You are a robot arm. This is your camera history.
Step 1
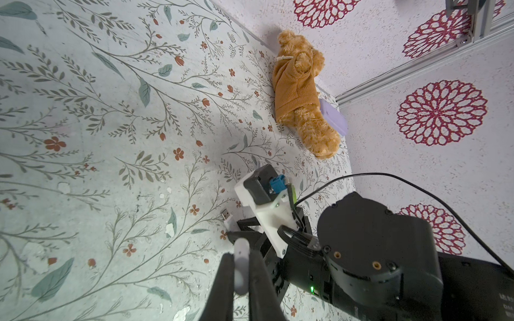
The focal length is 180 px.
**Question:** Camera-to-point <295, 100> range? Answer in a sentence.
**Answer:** The range from the camera to point <295, 100> is 0.413 metres.

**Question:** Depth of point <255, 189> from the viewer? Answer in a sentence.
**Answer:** The scene depth at point <255, 189> is 0.204 metres.

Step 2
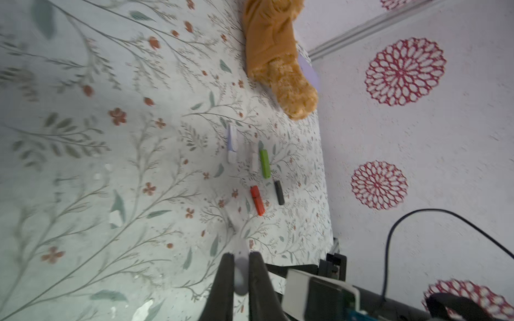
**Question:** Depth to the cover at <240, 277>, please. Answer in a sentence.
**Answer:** The cover at <240, 277> has a depth from the camera of 0.074 metres.

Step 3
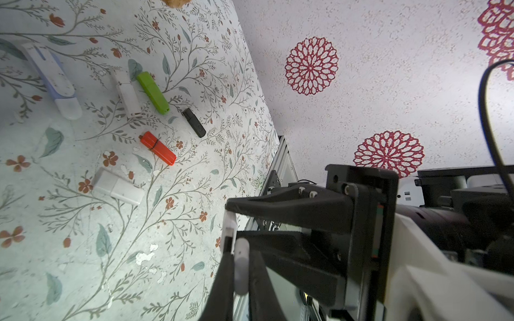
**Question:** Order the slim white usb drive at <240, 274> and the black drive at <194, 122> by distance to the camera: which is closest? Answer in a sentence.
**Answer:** The slim white usb drive at <240, 274> and the black drive at <194, 122> differ in depth, and the closer of them is the slim white usb drive.

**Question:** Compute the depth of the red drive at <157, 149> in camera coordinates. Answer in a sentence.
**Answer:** In camera coordinates, the red drive at <157, 149> has a depth of 0.257 metres.

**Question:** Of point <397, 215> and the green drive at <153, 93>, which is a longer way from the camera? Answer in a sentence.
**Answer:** Of point <397, 215> and the green drive at <153, 93>, the more remote from the camera is the green drive at <153, 93>.

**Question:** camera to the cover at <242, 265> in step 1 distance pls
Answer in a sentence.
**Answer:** The camera's distance to the cover at <242, 265> in step 1 comes out to 0.081 metres.

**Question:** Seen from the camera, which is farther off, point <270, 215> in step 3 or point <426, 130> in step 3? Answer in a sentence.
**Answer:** Comparing point <270, 215> in step 3 with point <426, 130> in step 3, the object at greater depth is point <426, 130> in step 3.

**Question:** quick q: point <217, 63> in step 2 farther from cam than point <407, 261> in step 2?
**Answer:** no

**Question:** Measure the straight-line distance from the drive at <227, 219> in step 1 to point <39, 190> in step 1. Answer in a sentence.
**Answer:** A straight line from the drive at <227, 219> in step 1 to point <39, 190> in step 1 would be 0.218 metres long.

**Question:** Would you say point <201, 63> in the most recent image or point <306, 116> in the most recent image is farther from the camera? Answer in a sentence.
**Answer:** Of the two, point <201, 63> in the most recent image and point <306, 116> in the most recent image, the farther is point <306, 116> in the most recent image.

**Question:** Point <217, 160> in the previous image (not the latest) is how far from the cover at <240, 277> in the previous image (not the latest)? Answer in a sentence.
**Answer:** Going straight from the cover at <240, 277> in the previous image (not the latest) to point <217, 160> in the previous image (not the latest) covers 0.234 metres.

